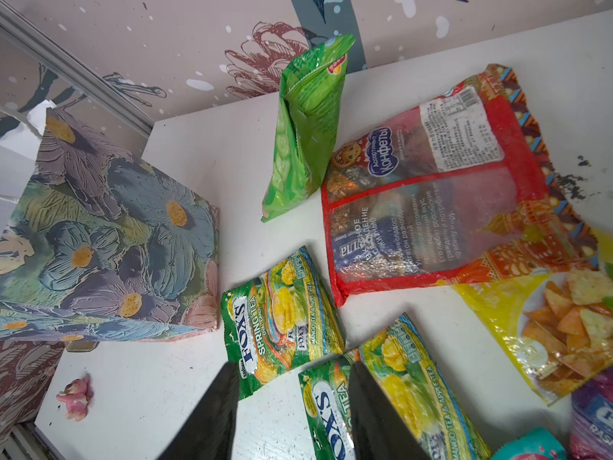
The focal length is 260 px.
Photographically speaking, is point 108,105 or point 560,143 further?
point 108,105

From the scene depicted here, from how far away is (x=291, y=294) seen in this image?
0.324m

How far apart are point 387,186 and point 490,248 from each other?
108mm

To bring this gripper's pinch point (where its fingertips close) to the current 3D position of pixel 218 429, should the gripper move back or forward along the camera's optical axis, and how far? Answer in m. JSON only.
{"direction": "back", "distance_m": 0.024}

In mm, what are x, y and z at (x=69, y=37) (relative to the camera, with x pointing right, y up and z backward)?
(-505, 382, -514)

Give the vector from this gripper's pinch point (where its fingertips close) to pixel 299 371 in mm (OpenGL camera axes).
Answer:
(-4, -116, -230)

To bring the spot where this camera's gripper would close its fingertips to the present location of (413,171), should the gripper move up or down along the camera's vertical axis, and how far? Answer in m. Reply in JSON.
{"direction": "up", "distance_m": 0.108}

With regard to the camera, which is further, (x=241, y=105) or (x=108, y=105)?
(x=108, y=105)

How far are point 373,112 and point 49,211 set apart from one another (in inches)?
16.22

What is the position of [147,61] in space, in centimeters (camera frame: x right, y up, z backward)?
(-34.6, 34.4, -53.7)

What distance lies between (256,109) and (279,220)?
10.06 inches

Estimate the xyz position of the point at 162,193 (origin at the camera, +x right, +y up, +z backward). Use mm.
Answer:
(-202, 48, -350)

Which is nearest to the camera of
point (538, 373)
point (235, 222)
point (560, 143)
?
point (538, 373)

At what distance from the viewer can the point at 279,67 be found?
1.607 ft

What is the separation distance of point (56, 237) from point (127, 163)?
0.121 meters

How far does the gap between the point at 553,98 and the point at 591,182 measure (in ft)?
0.341

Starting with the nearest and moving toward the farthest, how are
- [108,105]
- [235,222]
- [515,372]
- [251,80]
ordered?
[515,372]
[235,222]
[251,80]
[108,105]

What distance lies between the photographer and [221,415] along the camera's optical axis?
0.072 m

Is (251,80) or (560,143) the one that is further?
(251,80)

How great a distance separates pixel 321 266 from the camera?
0.358 meters

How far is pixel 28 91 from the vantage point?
0.519 m

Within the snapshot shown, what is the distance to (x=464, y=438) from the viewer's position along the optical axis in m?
0.227

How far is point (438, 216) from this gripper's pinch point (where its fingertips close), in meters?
0.223

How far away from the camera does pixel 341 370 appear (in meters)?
0.282

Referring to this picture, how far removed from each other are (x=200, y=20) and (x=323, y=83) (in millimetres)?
337

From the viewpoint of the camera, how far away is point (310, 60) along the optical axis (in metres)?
0.257

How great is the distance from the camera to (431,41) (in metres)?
0.396
